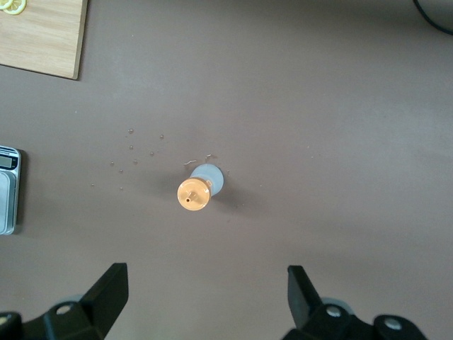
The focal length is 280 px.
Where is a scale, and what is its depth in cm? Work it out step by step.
Location: (10, 156)
Edges: (10, 147), (10, 234)
Size in the image = 234 - 147 = 87 px
Real size ≈ 19.8 cm
Distance from the camera = focal length * real size / size in the image = 280 * 19.8 / 87 = 63.7 cm
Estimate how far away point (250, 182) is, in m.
0.60
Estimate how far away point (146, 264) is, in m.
0.64
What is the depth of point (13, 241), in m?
0.65
